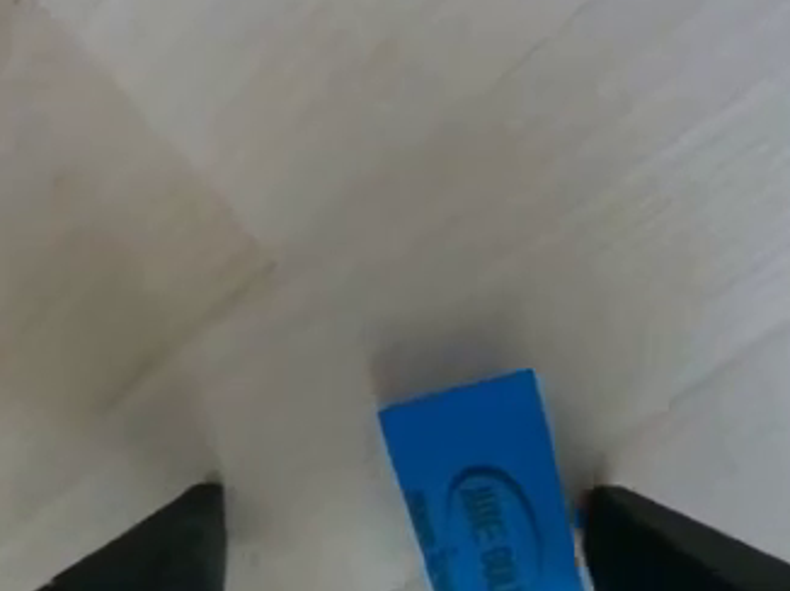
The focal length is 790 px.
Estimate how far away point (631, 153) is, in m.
0.094
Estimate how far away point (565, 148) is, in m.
0.093
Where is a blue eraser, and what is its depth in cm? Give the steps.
Pixel: (471, 444)
Edges: (420, 545), (568, 506)
Span in pixels = √((568 - 420)² + (545 - 506)²) = 153 px
Actual span ≈ 2.1 cm
Depth = focal length × actual span / span in pixels = 790 × 2.1 / 153 = 10.8 cm
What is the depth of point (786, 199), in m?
0.096
